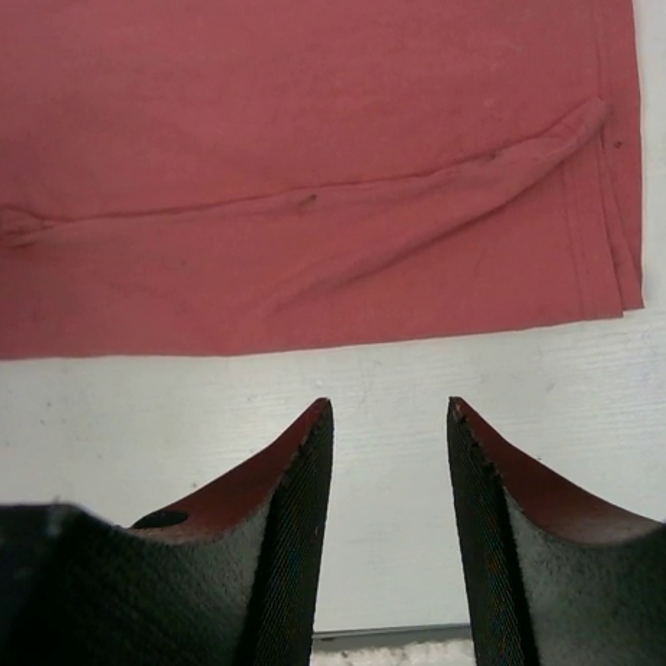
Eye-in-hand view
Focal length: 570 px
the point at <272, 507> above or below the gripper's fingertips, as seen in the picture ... below
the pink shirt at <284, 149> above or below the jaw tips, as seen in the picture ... above
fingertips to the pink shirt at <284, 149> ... 0.242 m
